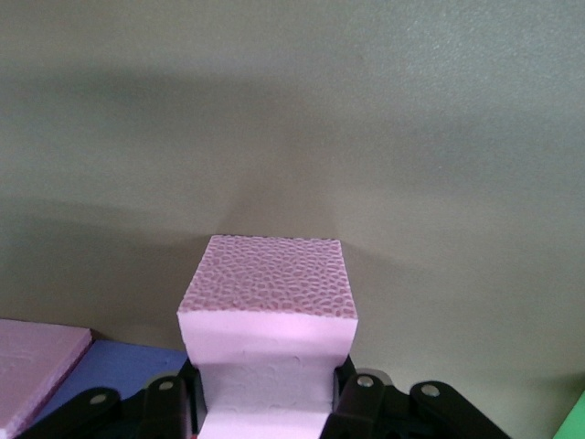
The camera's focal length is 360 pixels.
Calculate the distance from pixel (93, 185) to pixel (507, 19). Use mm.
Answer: About 185 millimetres
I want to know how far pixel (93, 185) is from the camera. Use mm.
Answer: About 161 millimetres
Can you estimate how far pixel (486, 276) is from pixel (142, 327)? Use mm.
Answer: About 182 millimetres
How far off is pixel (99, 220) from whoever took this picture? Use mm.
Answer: About 168 millimetres
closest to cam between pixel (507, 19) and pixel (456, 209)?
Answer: Pixel (507, 19)
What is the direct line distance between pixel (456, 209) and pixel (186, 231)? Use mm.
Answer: About 127 millimetres
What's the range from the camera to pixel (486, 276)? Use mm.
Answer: About 175 millimetres
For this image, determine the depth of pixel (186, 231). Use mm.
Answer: About 169 millimetres
